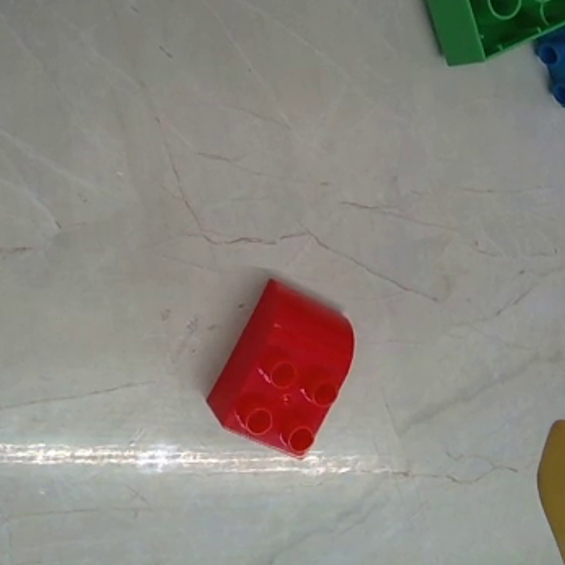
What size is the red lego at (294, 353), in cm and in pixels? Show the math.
Real size ≈ 4.9 cm
Endpoints: (251, 438), (320, 304)
Apparent size = √((320 - 251)² + (438 - 304)²) = 151 px
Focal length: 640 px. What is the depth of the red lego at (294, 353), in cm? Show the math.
Depth = focal length × real size / apparent size = 640 × 4.9 / 151 = 20.8 cm
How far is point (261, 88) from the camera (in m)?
0.207
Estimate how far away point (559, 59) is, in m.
0.223
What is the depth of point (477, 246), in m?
0.238
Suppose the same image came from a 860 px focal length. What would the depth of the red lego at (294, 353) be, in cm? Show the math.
Depth = focal length × real size / apparent size = 860 × 4.9 / 151 = 27.9 cm
